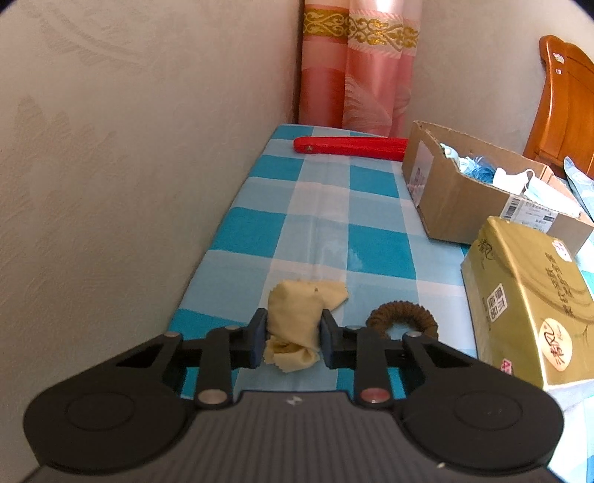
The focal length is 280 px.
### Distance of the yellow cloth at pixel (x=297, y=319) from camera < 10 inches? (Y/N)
Y

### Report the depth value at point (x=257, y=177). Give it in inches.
11.4 inches

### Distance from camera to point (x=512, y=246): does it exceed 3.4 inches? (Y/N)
Y

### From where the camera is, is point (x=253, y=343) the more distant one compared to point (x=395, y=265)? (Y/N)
N

